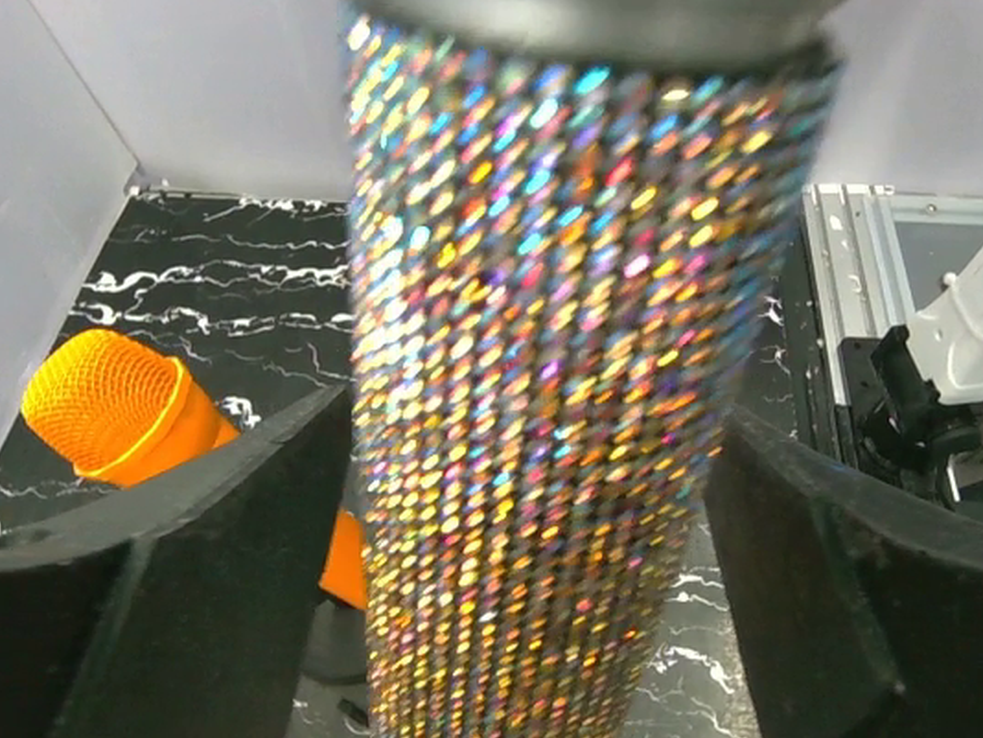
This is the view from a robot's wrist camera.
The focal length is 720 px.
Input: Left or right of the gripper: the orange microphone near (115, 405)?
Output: left
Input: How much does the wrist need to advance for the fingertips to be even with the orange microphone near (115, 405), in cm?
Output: 4.9
